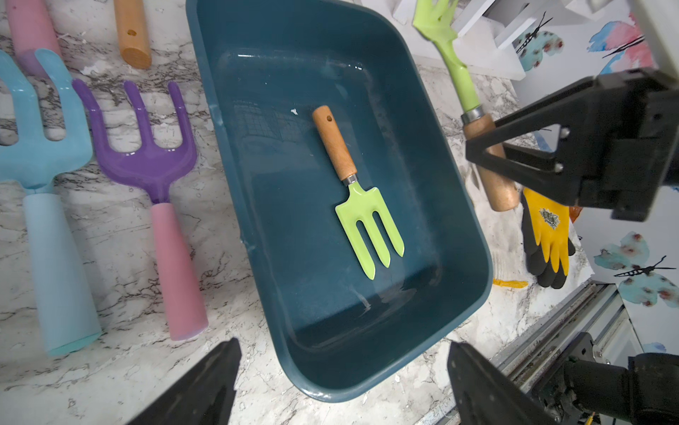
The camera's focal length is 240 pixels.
the green fork @ x=364, y=206 lateral offset from jaws = 2.6 centimeters right.
